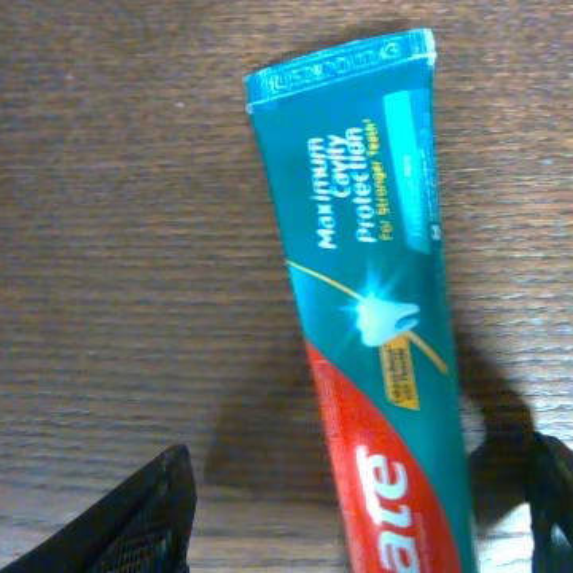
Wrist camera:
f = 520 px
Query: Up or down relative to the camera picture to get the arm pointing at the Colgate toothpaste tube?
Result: Nudge it up.
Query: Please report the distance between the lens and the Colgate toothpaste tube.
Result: Close to 8.8 cm.
